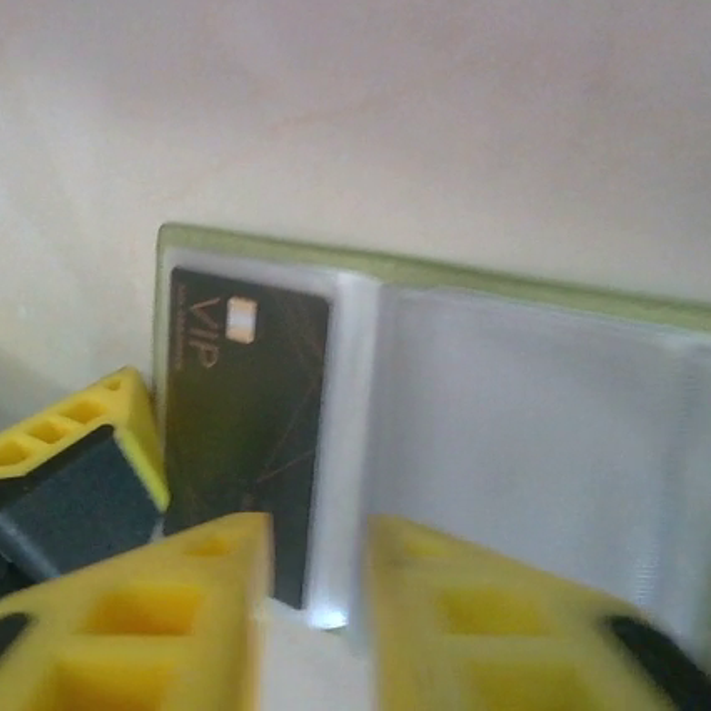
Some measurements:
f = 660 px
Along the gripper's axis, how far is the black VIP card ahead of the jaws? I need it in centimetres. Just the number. 8.1
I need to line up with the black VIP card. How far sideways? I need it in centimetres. left 2.0
